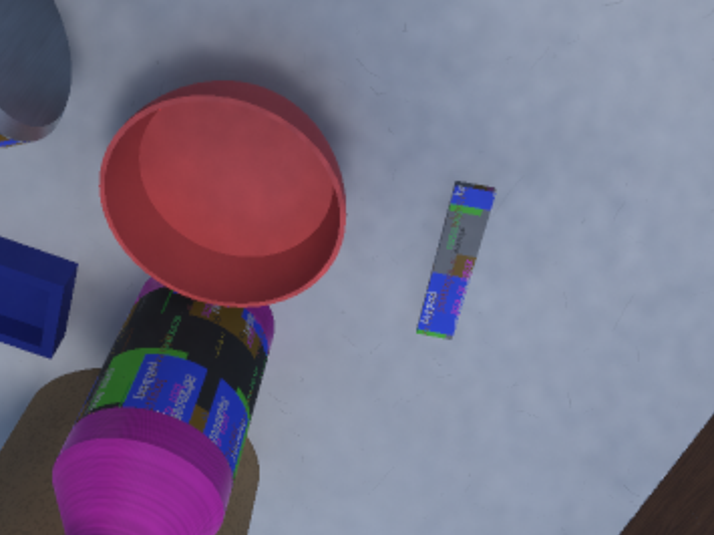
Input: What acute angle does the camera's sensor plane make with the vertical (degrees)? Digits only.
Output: 52
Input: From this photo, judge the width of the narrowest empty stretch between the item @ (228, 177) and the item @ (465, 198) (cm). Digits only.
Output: 4.0
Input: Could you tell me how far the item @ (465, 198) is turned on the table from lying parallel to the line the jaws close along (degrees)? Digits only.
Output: 84
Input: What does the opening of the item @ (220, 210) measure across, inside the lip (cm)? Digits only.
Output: 8.5
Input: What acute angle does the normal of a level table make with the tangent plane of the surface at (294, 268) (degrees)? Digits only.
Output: 14
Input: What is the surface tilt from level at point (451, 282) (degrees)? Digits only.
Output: 0
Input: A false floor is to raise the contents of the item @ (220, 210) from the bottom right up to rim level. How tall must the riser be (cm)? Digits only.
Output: 2.3
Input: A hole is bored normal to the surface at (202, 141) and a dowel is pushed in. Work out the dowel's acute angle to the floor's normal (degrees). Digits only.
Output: 0
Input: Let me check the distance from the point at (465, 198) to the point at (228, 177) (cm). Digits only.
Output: 8.9
